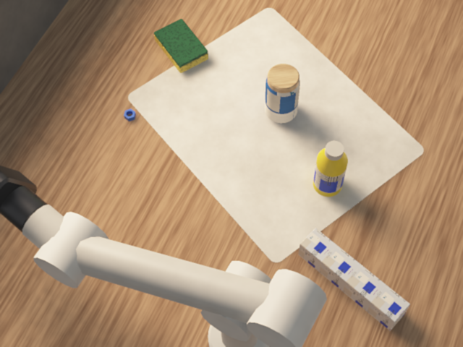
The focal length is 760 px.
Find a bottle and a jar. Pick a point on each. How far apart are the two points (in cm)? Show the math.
Bottle: pixel (330, 169), depth ≈ 125.3 cm
Jar: pixel (282, 93), depth ≈ 132.4 cm
Gap across the image ≈ 15.1 cm
Depth gap = 132.4 − 125.3 = 7.1 cm
Distance = √(gap across the image² + depth gap²) = √(15.1² + 7.1²) = 16.7 cm
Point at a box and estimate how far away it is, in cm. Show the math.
Location: (353, 279)
Opposite edges: (305, 238), (400, 317)
Size in pixels = √((400 − 305)² + (317 − 238)²) = 124 px
Actual size ≈ 19.3 cm
Depth = focal length × actual size ÷ size in pixels = 760 × 19.3 ÷ 124 = 118.3 cm
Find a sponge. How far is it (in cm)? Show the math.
Location: (181, 45)
Opposite edges: (167, 56), (195, 34)
Size in pixels = √((195 − 167)² + (56 − 34)²) = 36 px
Actual size ≈ 7.1 cm
Depth = focal length × actual size ÷ size in pixels = 760 × 7.1 ÷ 36 = 149.9 cm
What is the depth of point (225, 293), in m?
0.98
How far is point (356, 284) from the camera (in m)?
1.20
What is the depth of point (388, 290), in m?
1.20
